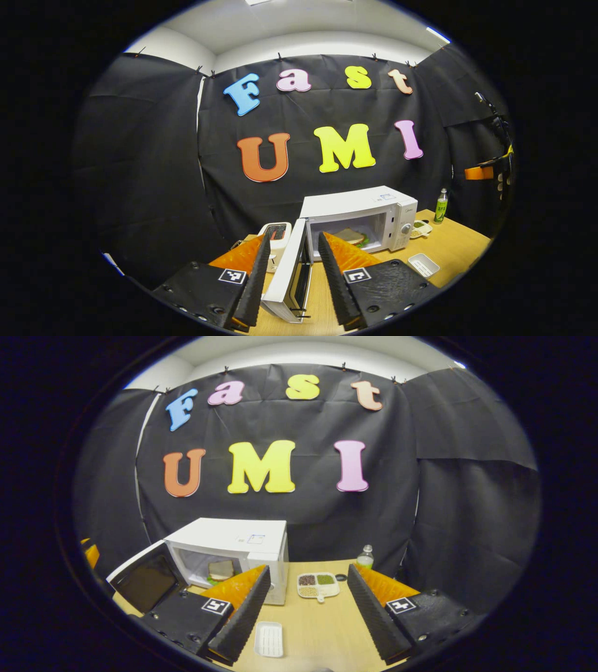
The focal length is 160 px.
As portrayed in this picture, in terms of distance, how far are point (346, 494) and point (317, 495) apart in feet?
0.506

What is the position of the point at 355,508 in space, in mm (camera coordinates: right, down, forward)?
(303, 28, 801)

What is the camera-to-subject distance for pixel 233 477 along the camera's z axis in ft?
2.560

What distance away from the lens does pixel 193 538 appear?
1.418 ft

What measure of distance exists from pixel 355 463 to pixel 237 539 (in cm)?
67.9

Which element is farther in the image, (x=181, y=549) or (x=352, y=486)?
(x=352, y=486)

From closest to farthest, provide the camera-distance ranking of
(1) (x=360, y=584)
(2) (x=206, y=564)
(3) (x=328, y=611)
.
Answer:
1. (1) (x=360, y=584)
2. (3) (x=328, y=611)
3. (2) (x=206, y=564)

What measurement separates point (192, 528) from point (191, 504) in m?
0.307

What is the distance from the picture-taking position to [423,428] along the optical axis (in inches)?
23.38

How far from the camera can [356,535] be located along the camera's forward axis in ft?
2.706

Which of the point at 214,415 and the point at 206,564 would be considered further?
the point at 214,415

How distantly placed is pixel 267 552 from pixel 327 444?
26.03 inches

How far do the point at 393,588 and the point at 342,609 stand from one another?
449 millimetres

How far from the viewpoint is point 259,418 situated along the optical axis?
2.373ft

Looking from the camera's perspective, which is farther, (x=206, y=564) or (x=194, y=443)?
(x=194, y=443)

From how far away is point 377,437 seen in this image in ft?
2.330

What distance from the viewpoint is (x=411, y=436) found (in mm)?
687

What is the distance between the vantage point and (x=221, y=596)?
0.260ft

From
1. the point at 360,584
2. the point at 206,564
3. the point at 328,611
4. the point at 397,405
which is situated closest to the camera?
the point at 360,584

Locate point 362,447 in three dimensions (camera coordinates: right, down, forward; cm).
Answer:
(33.7, -34.7, 73.7)

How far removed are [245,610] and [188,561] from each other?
22.75 inches

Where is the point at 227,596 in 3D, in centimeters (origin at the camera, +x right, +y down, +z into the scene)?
(-5.0, 7.1, 8.0)

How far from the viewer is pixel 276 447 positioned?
76.8 cm
